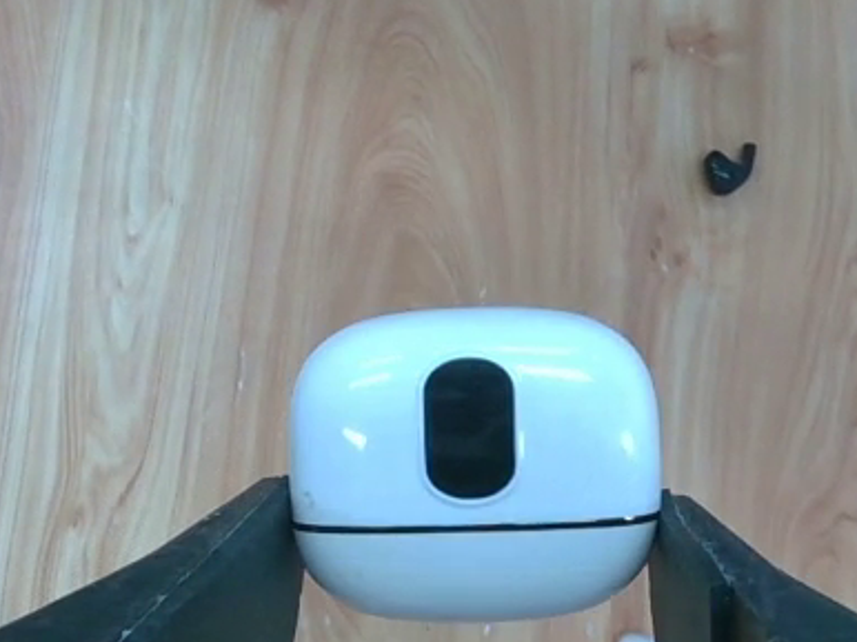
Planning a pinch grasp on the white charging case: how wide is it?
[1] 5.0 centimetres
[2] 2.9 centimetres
[1]
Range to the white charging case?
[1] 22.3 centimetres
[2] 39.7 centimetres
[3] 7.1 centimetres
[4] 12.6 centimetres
[4]
